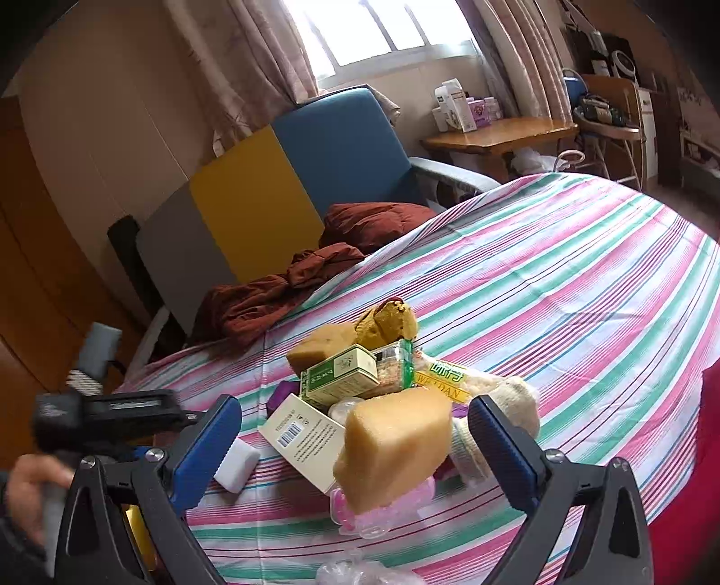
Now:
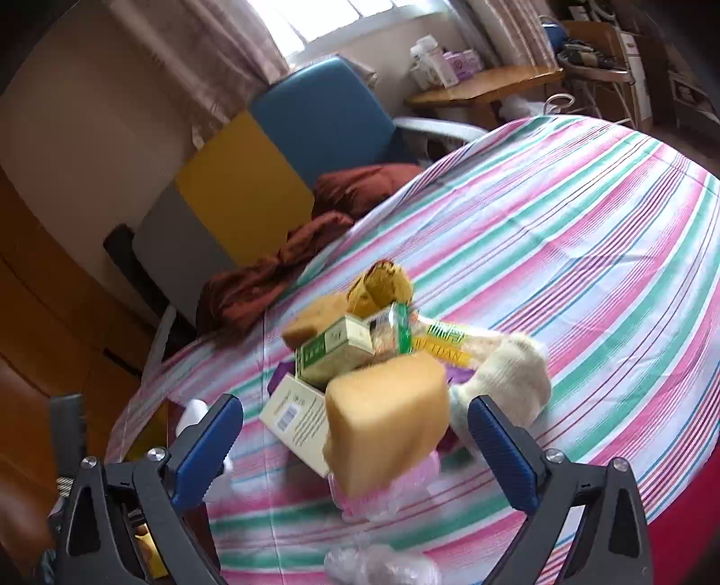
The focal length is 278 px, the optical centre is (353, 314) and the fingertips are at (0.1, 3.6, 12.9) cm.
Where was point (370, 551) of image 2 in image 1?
[363, 566]
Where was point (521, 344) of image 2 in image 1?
[517, 386]
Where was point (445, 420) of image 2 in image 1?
[446, 449]
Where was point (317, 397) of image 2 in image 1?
[323, 418]
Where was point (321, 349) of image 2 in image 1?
[328, 374]
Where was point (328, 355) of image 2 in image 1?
[336, 380]
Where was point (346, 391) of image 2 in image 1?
[370, 413]
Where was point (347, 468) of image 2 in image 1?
[360, 483]
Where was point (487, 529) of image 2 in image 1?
[473, 551]
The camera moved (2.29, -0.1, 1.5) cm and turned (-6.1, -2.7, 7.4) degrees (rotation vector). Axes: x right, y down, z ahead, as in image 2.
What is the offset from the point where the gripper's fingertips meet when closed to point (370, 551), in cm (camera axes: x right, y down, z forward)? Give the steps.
In image 1: (363, 566)
Lens distortion: too large to triangulate
Estimated depth ≈ 14.7 cm
Right of the camera ≈ 1.2 cm
Down from the camera ≈ 17.3 cm
From the fingertips = (right, down, depth) - fingertips = (1.2, 17.3, 14.7) - (0.1, 3.6, 12.9) = (1.1, 13.7, 1.8) cm
Between the fingers? no
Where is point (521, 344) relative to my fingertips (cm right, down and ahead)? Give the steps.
In image 1: (517, 386)
Lens distortion: too large to triangulate
Estimated depth ≈ 14.4 cm
Right of the camera ≈ 10.1 cm
Down from the camera ≈ 1.8 cm
From the fingertips = (right, down, depth) - fingertips = (10.1, 1.8, 14.4) - (0.1, 3.6, 12.9) = (10.0, -1.8, 1.5) cm
Between the fingers? no
